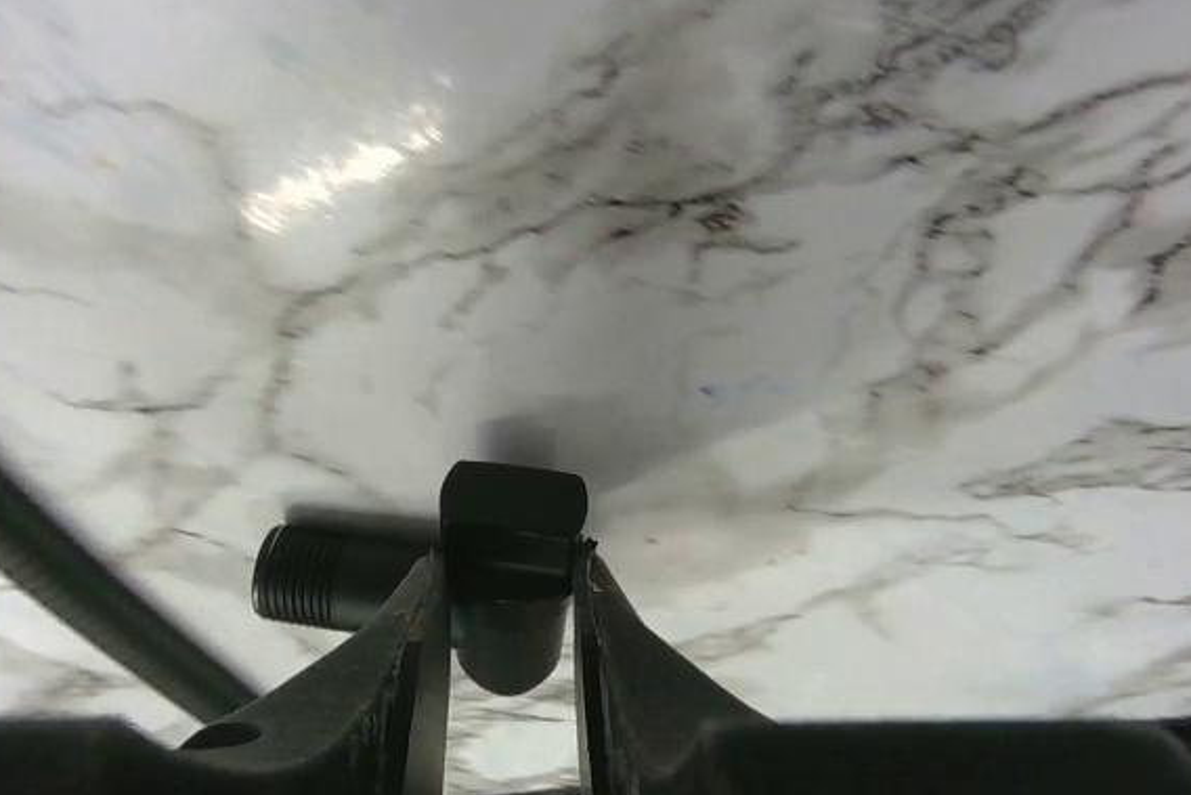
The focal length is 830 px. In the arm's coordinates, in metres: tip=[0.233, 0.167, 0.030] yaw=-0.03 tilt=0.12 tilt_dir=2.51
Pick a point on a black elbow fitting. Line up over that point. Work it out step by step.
Black elbow fitting: at (512, 514)
Spot straight below the gripper: (515, 574)
Offset right in the image: about 0.000 m
Offset up in the image: about 0.018 m
Image right, in the arm's axes = (cos(yaw), sin(yaw)) = (cos(-0.03), sin(-0.03)) = (1.000, -0.030)
Image up, in the arm's axes = (-sin(yaw), cos(yaw)) = (0.030, 1.000)
Move = offset right * image right + offset up * image up = 0.000 * (1.000, -0.030) + 0.018 * (0.030, 1.000) = (0.001, 0.018) m
Target = tip + move = (0.233, 0.167) + (0.001, 0.018) = (0.234, 0.185) m
Distance to move = sqrt(0.001^2 + 0.018^2) = 0.018 m
Lined up already (within 0.02 m)? 0.018 < 0.02, so yes
